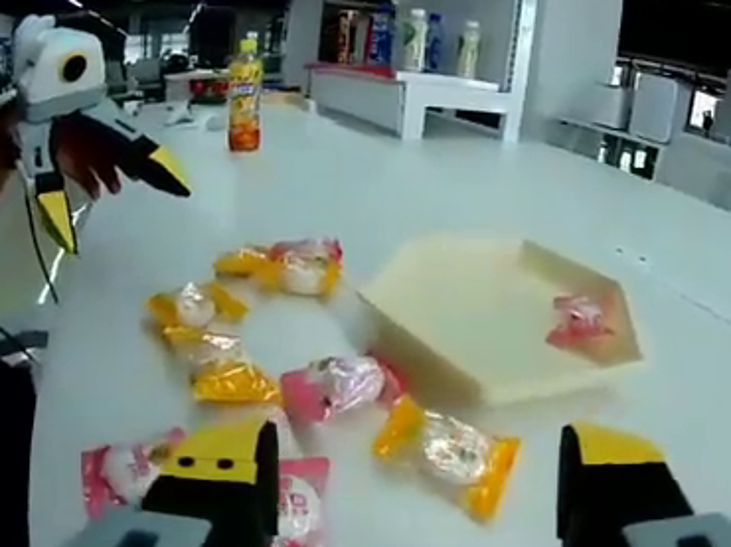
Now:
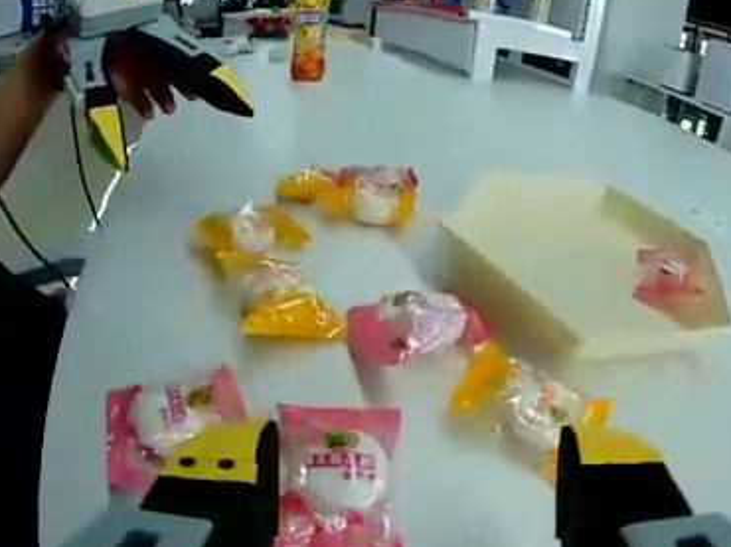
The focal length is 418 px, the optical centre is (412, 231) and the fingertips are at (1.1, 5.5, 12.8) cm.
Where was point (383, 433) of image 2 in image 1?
[314, 477]
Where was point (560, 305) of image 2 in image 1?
[470, 359]
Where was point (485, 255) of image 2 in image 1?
[397, 321]
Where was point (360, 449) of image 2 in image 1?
[294, 490]
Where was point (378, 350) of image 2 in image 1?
[308, 409]
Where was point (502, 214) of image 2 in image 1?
[422, 277]
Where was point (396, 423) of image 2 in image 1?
[325, 469]
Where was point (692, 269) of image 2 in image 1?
[604, 311]
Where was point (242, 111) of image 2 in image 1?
[179, 191]
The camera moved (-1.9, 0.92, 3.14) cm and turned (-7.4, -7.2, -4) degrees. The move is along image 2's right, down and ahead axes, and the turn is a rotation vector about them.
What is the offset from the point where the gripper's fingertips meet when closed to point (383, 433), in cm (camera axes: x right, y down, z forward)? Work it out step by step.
Same point in image 1: (314, 477)
Lens distortion: too large to triangulate
Depth by eye: about 14.7 cm
Right of the camera: about -1.1 cm
Down from the camera: about 7.8 cm
From the fingertips = (right, down, depth) - fingertips = (-1.1, 7.8, 14.7) - (1.1, 5.5, 12.8) = (-2.2, 2.3, 1.9) cm
Between the fingers? no
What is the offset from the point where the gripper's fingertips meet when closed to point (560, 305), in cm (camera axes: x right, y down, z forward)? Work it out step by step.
Same point in image 1: (470, 359)
Lens distortion: too large to triangulate
Depth by eye: about 24.0 cm
Right of the camera: about 9.0 cm
Down from the camera: about 4.5 cm
From the fingertips = (right, down, depth) - fingertips = (9.0, 4.5, 24.0) - (1.1, 5.5, 12.8) = (7.9, -1.0, 11.2) cm
Between the fingers? no
